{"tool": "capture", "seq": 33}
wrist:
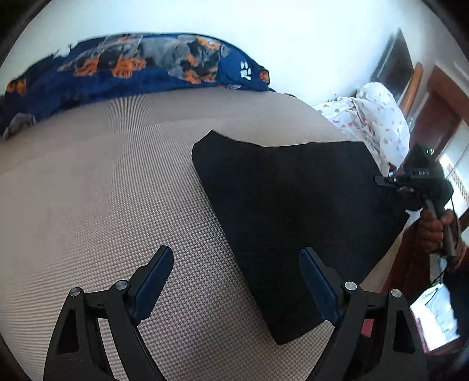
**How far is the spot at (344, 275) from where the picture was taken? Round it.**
about 16 centimeters

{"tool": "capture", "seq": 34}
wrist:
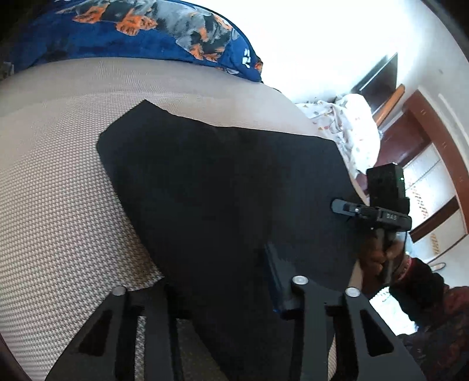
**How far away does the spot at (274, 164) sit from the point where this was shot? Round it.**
about 19 centimeters

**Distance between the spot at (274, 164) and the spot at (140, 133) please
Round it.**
about 14 centimeters

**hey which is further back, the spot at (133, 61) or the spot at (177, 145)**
the spot at (133, 61)

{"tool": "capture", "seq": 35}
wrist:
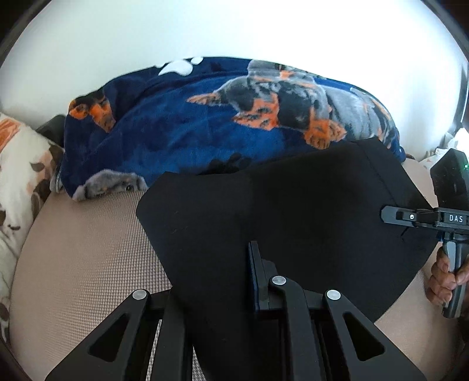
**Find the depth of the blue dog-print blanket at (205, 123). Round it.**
about 20 centimeters

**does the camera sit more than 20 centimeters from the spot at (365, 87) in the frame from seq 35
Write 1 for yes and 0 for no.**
1

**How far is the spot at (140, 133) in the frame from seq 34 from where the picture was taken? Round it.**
about 13 centimeters

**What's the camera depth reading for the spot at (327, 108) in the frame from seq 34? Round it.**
about 89 centimeters

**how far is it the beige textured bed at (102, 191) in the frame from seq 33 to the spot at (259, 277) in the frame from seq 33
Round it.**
about 19 centimeters

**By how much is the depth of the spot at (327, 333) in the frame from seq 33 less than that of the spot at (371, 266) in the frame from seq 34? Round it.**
10 centimeters

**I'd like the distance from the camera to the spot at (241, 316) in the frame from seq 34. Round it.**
about 10 centimeters

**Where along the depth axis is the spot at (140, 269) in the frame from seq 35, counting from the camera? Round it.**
about 15 centimeters

